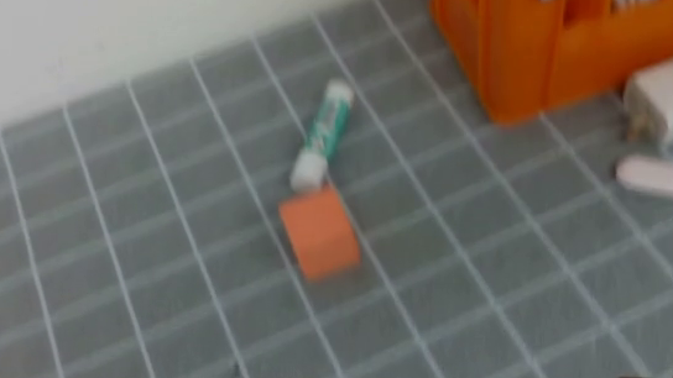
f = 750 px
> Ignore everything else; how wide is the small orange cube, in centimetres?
Around 3.6 cm.
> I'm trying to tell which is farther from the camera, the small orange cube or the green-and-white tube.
The green-and-white tube.
